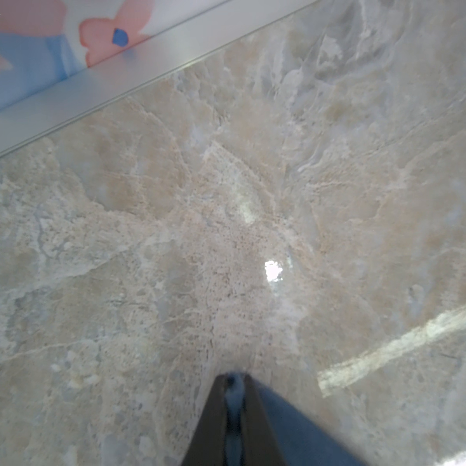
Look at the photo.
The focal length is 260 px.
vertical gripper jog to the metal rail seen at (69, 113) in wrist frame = up: 8 cm
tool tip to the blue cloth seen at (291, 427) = 3 cm
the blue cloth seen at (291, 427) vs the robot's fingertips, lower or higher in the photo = lower
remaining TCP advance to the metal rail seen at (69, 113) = 7 cm
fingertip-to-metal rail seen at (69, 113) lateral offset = left: 7 cm
